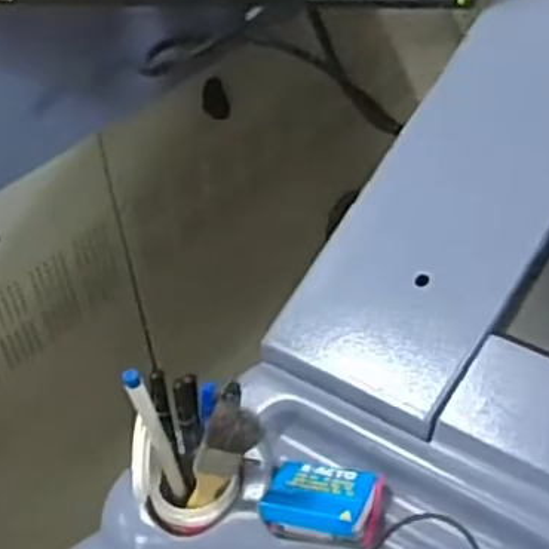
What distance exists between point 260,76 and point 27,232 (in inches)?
13.87

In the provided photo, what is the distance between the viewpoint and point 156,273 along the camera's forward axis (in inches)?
45.09

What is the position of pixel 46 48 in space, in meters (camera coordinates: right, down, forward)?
(-0.192, -0.188, 0.810)

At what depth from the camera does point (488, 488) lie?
0.50 m

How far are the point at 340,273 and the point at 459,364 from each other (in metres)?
0.10

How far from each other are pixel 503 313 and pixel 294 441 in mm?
146

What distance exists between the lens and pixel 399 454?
21.11 inches

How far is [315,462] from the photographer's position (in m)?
0.54

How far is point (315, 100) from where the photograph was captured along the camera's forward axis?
3.967 feet

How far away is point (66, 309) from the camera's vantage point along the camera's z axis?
1060 mm

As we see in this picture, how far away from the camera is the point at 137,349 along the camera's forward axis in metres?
1.17

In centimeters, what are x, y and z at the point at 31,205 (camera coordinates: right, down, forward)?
(-24.8, -6.8, 95.9)

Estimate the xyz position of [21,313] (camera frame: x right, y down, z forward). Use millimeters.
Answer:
(-278, 44, 1014)

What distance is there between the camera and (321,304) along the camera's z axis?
58.8 cm

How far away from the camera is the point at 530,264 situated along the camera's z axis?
0.55 m
